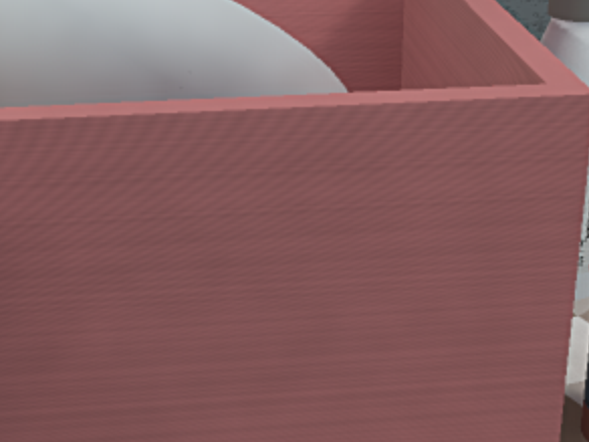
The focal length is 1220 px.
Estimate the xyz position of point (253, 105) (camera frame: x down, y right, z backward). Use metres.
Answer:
(-0.036, -0.013, -0.386)

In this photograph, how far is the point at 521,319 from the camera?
0.426 meters

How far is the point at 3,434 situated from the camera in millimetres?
421

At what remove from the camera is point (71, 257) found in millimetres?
397

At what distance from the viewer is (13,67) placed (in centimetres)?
46.1

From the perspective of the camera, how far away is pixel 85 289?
40.2cm

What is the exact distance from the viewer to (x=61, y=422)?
1.383 feet

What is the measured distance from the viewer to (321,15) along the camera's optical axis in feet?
2.063

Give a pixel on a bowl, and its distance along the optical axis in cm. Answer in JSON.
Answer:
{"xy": [93, 27], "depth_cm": 43.7}

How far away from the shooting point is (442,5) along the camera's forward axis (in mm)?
547

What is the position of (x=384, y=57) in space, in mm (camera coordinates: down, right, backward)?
(-85, 47, -642)
